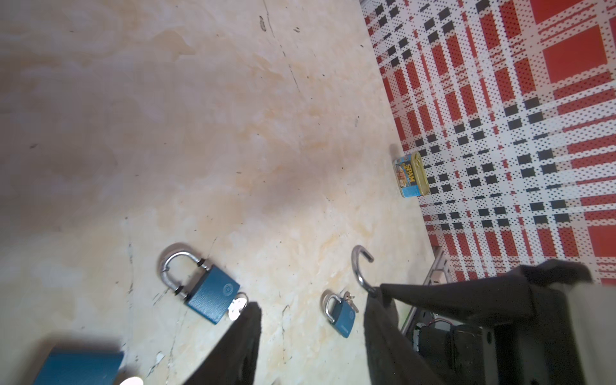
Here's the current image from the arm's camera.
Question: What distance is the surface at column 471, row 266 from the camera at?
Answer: It's 25.1 inches away.

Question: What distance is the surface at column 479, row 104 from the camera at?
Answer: It's 20.6 inches away.

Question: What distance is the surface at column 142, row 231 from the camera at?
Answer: It's 7.2 inches away.

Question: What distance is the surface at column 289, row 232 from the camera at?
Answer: It's 11.3 inches away.

